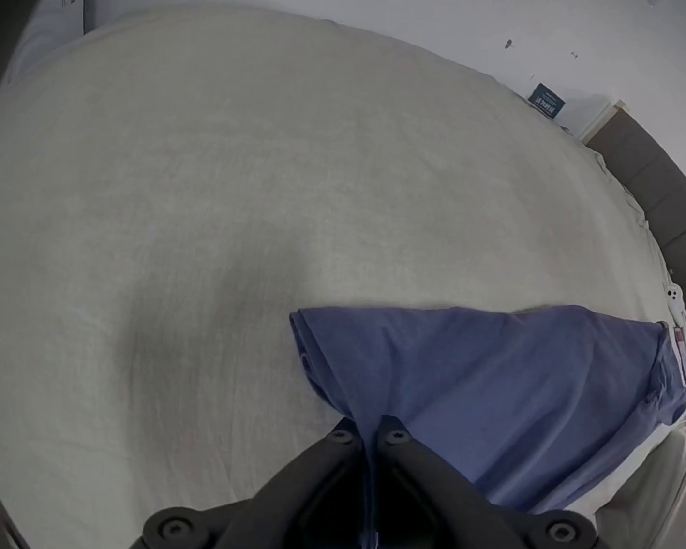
estimated depth of point (472, 151) = 30 cm
point (221, 278) camera depth = 14 cm
point (450, 442) distance from viewpoint = 13 cm
camera range to point (371, 374) = 12 cm
point (250, 418) distance from lens = 11 cm
